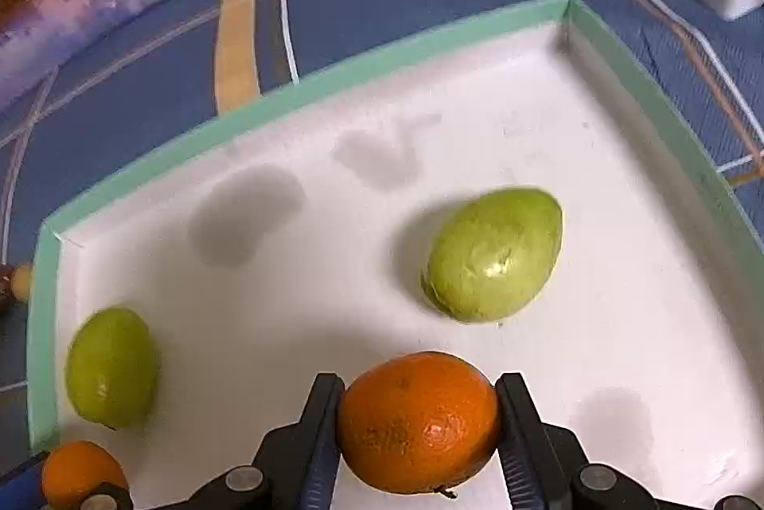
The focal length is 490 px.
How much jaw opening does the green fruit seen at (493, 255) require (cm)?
3.7
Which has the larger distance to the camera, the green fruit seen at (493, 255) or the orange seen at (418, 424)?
green fruit
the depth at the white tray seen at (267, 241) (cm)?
20.1
